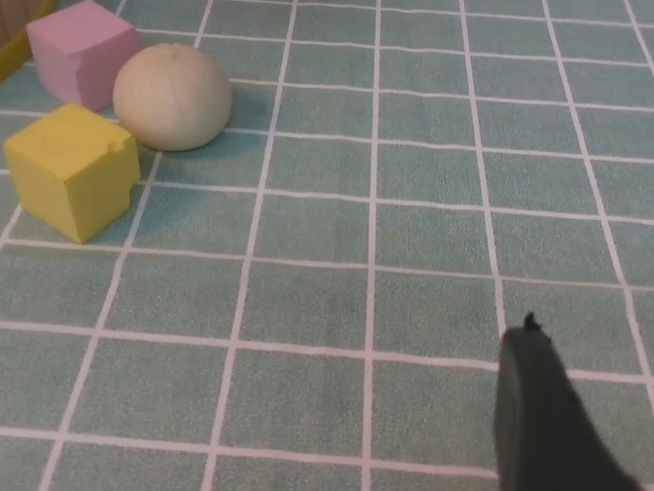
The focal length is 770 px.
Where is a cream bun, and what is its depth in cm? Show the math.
Pixel: (172, 97)
Edges: (112, 97), (232, 97)
Size in pixels = 232 - 112 = 120 px
True size: about 5.2 cm
Distance = focal length * true size / size in pixels = 770 * 5.2 / 120 = 33.4 cm
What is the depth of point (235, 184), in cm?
33.7
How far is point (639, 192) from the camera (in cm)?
33.9
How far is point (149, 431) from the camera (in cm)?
25.0
